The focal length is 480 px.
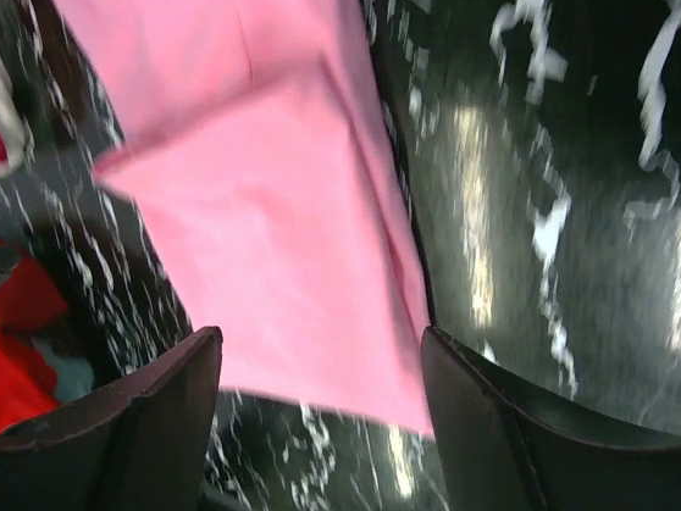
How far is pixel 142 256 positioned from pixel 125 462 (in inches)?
15.19

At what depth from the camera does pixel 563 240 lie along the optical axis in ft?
0.696

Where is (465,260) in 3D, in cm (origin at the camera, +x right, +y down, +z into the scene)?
(6.3, 0.3, 24.4)

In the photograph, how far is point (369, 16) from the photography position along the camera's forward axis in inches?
8.67

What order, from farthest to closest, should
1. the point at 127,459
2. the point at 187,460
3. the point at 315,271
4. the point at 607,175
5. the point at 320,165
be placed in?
the point at 315,271 → the point at 320,165 → the point at 607,175 → the point at 187,460 → the point at 127,459

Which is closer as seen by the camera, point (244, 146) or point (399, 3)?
point (399, 3)

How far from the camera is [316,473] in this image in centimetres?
41.5

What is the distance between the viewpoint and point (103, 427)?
0.071 m

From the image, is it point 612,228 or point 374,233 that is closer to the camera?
point 612,228

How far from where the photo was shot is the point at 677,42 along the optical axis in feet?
0.540

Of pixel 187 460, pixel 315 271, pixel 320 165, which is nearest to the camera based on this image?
pixel 187 460

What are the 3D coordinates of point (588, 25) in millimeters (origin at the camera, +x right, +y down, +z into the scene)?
(89, -83, 176)

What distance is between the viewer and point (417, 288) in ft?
0.845

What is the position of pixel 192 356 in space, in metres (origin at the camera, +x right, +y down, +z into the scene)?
(-0.036, 0.024, 0.113)

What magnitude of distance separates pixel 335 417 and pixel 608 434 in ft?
1.043

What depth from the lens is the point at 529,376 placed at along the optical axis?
0.250 metres

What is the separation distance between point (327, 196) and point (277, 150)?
0.035 meters

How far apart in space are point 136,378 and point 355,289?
0.177 metres

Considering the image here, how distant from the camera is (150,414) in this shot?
8.5 centimetres

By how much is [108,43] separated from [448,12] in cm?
23.7

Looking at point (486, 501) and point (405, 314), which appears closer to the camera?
point (486, 501)

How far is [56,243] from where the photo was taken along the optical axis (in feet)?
1.725

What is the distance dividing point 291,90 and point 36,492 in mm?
197
